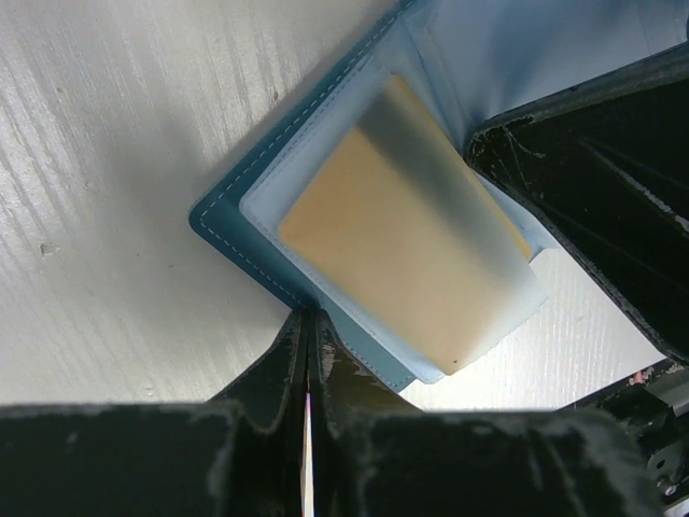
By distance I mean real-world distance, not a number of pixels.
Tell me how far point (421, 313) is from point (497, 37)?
0.286 ft

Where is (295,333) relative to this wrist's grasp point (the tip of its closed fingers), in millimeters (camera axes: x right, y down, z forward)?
(-1, 0, -32)

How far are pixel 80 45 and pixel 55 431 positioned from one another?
9.6 centimetres

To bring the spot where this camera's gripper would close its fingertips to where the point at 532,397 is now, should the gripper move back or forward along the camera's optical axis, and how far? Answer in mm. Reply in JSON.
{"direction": "forward", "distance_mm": 68}

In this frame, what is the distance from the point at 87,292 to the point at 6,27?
0.208 feet

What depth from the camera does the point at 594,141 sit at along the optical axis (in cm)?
10.8

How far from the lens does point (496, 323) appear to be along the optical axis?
0.594ft

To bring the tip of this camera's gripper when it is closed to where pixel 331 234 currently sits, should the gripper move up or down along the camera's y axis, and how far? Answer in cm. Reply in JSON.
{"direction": "up", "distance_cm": 2.6}

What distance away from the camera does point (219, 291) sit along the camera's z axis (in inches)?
5.28

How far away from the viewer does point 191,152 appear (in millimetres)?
116

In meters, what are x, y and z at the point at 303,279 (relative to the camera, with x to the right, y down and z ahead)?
(-0.013, 0.006, 0.139)

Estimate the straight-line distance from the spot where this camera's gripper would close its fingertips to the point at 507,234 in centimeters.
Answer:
7.4

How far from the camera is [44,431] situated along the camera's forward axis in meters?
0.03

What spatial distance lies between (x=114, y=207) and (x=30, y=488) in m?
0.10

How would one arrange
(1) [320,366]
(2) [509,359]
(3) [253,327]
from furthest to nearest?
(2) [509,359], (3) [253,327], (1) [320,366]

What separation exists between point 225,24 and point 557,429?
10.8cm

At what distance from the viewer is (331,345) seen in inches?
4.25

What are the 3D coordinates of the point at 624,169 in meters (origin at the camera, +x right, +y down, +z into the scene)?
(0.061, -0.019, 0.105)

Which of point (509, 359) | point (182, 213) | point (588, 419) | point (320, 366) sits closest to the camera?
point (588, 419)

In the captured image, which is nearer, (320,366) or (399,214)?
(320,366)

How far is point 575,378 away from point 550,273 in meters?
0.07

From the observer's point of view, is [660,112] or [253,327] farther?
[253,327]

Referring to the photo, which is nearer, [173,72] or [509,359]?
[173,72]

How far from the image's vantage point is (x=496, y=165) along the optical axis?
13.3cm

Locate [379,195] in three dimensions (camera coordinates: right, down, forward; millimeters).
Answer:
(10, -18, 135)

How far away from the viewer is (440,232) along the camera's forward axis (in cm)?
14.9

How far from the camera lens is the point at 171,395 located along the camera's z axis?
0.466 feet
